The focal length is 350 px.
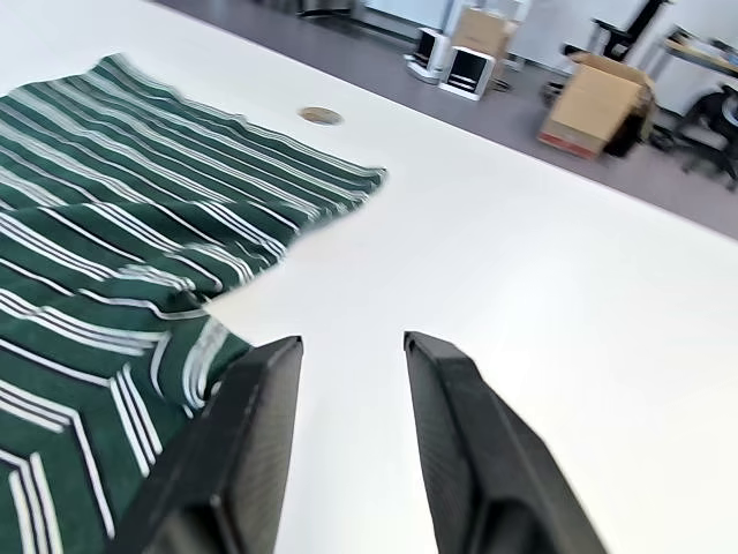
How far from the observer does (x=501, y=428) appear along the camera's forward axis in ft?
0.199

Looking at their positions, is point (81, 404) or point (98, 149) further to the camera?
point (98, 149)

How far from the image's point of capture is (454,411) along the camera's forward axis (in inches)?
2.56

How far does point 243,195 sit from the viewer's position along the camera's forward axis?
28.8 cm

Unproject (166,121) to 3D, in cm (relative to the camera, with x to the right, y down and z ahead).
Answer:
(-19.9, -17.8, 34.9)

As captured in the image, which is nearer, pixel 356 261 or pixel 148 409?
pixel 148 409

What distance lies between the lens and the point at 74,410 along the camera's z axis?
0.512 feet

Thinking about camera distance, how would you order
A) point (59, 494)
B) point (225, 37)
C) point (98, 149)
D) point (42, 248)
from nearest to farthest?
point (59, 494) < point (42, 248) < point (98, 149) < point (225, 37)

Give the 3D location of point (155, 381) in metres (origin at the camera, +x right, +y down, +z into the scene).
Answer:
(-0.099, 0.038, 0.164)

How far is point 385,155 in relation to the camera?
0.376 meters

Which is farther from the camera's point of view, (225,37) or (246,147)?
(225,37)

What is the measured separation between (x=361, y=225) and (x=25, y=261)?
21.6 centimetres

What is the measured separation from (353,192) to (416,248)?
0.283 ft

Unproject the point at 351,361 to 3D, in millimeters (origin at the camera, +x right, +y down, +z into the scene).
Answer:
(-9, 36, 204)

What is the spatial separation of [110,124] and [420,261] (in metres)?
0.316

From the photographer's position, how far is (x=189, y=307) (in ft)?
0.635

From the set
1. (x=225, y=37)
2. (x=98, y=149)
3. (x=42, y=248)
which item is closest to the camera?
(x=42, y=248)

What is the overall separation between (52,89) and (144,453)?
0.400 meters

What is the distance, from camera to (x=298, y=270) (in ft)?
0.800

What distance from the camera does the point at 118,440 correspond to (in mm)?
151

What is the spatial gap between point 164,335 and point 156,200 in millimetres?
134

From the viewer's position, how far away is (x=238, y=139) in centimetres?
34.7

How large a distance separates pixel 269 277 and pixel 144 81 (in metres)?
0.330
